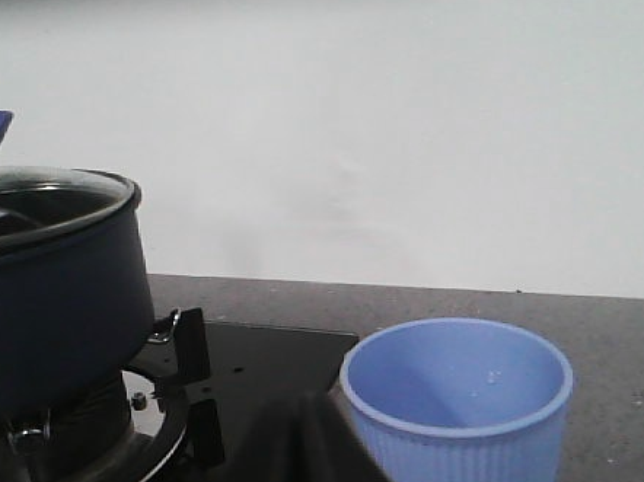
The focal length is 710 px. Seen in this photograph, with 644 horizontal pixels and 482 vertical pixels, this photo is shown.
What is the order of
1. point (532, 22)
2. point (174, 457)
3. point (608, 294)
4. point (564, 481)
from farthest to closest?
point (608, 294), point (532, 22), point (174, 457), point (564, 481)

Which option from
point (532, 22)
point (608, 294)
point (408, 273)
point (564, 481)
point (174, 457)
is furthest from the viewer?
point (408, 273)

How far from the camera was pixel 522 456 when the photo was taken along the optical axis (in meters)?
0.228

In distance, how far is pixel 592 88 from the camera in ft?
1.703

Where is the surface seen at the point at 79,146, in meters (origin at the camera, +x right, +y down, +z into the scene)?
(-0.223, -0.087, 0.652)

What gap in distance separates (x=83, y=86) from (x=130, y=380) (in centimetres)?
29.9

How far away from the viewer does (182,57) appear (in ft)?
1.944

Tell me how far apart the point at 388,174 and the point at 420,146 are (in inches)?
1.34

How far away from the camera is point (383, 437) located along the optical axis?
0.235 meters

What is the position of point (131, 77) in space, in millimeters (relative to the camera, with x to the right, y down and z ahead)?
(-163, -140, 612)

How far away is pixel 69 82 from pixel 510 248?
40.6cm

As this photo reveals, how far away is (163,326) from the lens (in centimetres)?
42.8

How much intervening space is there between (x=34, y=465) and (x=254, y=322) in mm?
244

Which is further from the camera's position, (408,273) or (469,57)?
(408,273)

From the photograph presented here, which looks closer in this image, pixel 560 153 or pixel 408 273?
pixel 560 153

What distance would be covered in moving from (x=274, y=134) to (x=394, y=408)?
34.2 centimetres

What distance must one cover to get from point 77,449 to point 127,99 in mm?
346

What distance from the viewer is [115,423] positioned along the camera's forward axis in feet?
1.295

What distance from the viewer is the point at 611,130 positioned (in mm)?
524

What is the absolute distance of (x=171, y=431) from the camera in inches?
15.94

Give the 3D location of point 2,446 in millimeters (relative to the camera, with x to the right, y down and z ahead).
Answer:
(-161, 103, 354)

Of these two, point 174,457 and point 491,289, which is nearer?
point 174,457

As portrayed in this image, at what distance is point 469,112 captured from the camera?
54.4cm
